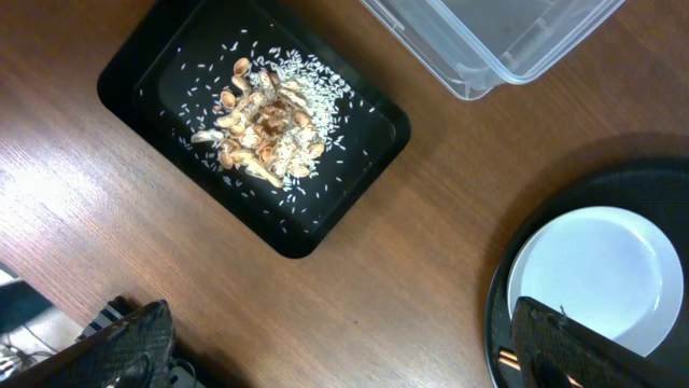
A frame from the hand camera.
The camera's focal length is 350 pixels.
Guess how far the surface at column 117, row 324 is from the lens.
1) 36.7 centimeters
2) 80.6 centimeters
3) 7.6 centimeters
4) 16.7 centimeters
3
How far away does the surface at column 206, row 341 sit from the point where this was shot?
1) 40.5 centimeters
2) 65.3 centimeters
1
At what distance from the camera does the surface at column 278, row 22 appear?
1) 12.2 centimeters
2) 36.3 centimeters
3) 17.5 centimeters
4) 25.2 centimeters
2
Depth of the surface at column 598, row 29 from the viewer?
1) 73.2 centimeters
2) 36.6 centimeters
2
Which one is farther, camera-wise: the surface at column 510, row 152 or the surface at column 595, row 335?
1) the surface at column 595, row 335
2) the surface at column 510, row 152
2
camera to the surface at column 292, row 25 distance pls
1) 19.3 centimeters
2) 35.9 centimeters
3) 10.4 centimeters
2
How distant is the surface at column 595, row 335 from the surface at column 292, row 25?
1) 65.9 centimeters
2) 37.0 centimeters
2
